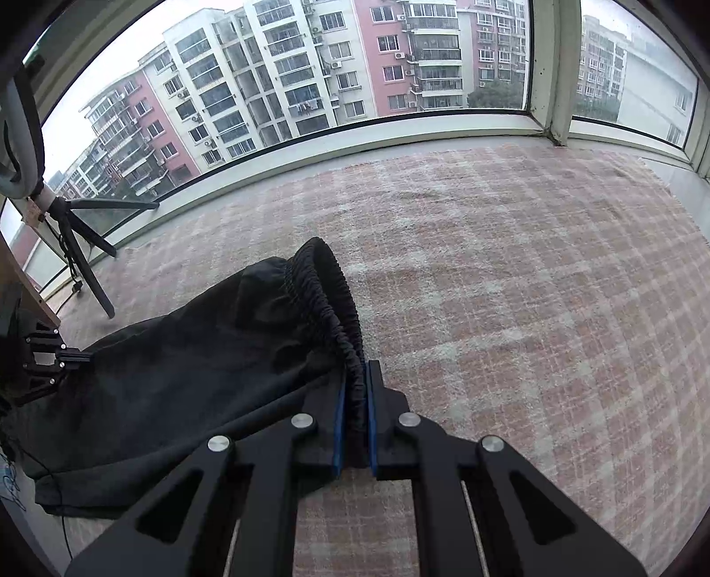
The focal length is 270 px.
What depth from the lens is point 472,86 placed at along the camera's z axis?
26.0 centimetres

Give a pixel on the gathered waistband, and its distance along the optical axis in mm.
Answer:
(328, 292), 146 mm

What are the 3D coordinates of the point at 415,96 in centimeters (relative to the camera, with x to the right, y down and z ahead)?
(7.6, -25.9, 27.9)

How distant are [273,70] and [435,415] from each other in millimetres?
382

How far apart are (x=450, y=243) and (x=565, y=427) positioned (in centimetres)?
16.6

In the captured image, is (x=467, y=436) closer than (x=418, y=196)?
Yes

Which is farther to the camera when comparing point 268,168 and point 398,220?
point 268,168

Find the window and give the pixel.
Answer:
(310, 71)

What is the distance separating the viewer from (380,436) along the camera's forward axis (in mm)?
75

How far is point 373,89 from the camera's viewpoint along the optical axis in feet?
0.885

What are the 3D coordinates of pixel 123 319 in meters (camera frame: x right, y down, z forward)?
(-0.295, 0.029, 0.251)

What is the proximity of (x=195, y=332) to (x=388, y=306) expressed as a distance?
158 mm

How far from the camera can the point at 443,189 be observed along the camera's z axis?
0.245 m

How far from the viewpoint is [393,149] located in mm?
300

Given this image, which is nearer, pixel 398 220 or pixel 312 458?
pixel 312 458

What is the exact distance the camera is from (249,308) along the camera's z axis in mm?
188

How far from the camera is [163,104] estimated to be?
0.731 feet

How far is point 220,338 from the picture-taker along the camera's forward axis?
0.191 metres
